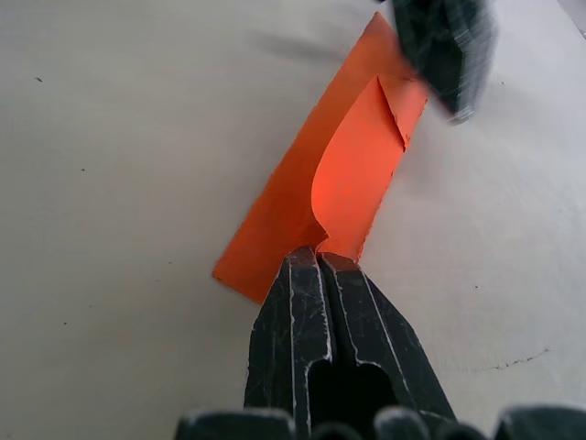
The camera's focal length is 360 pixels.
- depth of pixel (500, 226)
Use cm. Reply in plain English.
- The camera is separated from pixel (500, 226) by 15.7 centimeters.
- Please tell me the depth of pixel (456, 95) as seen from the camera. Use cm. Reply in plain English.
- The estimated depth of pixel (456, 95) from the camera is 12.3 centimeters.
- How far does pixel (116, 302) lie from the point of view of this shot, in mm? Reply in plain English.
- Pixel (116, 302) is at a depth of 87 millimeters.
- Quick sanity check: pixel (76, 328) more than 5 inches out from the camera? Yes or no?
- No.
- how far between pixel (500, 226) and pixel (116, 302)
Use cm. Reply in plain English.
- The direct distance between pixel (500, 226) and pixel (116, 302) works out to 15.2 centimeters.
